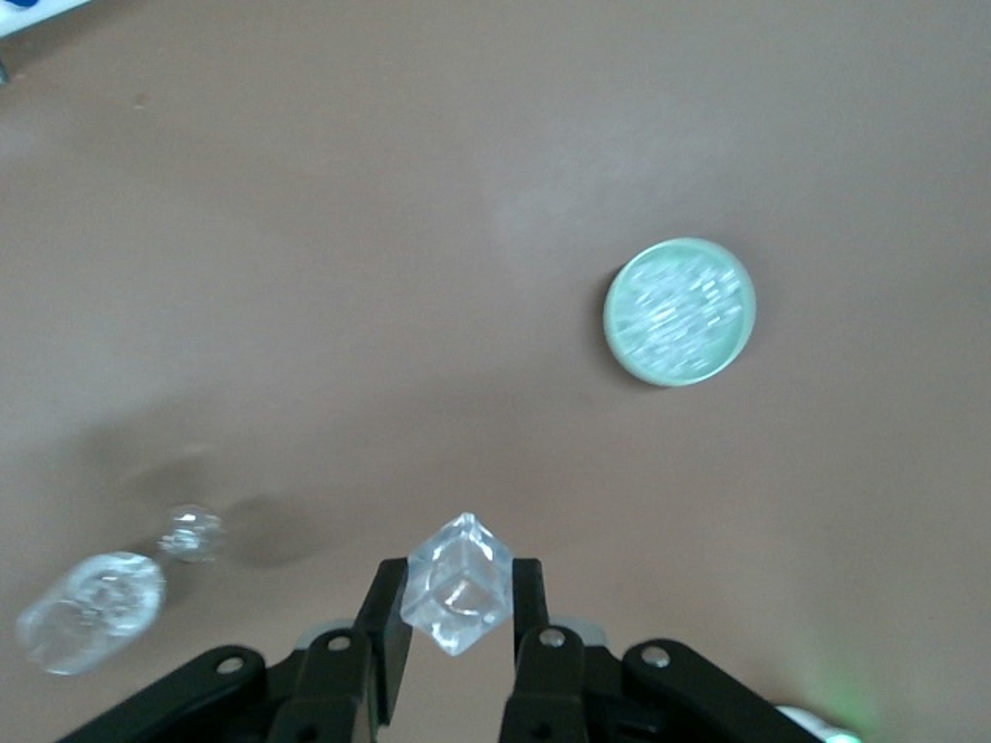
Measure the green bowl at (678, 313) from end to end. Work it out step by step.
Actual size ~ 14.0 cm
Opposite edges: (604, 312), (754, 312)
Apparent size = 754 - 604 = 150 px
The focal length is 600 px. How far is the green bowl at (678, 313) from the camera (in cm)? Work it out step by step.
Depth = focal length * actual size / apparent size = 600 * 14.0 / 150 = 56.0 cm
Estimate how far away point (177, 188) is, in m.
0.60
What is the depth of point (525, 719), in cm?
8.8
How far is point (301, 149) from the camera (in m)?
0.59
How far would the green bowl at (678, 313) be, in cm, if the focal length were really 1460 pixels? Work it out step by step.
Depth = focal length * actual size / apparent size = 1460 * 14.0 / 150 = 136.3 cm
